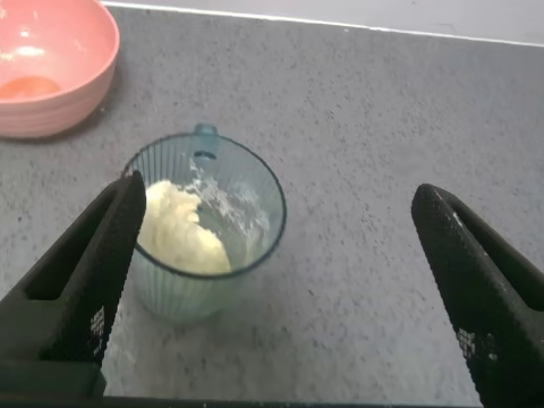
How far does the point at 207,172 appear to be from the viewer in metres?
0.231

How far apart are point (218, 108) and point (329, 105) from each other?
131 mm

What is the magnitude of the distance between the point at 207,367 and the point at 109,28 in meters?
0.270

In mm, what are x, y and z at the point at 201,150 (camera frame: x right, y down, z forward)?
(-43, -33, 222)

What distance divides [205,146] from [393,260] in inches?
8.10

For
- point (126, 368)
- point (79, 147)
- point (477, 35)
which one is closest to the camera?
point (126, 368)

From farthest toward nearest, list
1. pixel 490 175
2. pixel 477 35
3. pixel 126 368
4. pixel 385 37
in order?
pixel 477 35 > pixel 385 37 > pixel 490 175 > pixel 126 368

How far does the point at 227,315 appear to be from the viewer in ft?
0.863

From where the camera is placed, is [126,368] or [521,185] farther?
[521,185]

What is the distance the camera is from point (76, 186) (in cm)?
27.9

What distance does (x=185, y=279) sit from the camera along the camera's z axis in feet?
0.561

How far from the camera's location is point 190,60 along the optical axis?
0.397m

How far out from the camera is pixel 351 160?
38.8 centimetres

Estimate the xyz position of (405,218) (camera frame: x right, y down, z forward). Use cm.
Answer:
(12.9, 1.4, 36.6)

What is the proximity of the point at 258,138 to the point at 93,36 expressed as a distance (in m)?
0.171

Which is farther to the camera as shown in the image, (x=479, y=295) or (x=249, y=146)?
(x=249, y=146)

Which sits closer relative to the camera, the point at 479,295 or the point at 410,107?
the point at 479,295

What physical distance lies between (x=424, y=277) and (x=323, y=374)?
13.5 cm

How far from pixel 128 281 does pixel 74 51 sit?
21.4cm

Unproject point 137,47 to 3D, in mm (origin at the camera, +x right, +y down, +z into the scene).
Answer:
(-143, -167, 383)

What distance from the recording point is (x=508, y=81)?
582 mm

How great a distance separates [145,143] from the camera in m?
0.321

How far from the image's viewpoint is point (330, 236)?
328 mm
